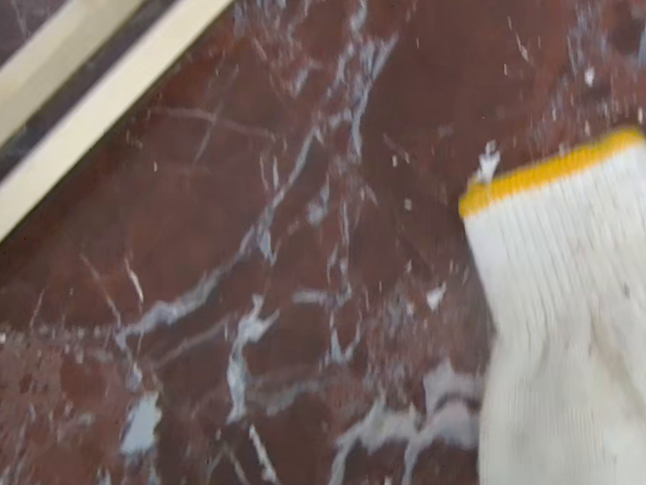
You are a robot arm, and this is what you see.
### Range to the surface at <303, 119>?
26.3 cm

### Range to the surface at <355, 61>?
26.0 cm

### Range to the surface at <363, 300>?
22.7 cm

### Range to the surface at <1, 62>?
35.0 cm

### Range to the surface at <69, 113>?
28.7 cm

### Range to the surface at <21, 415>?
28.0 cm

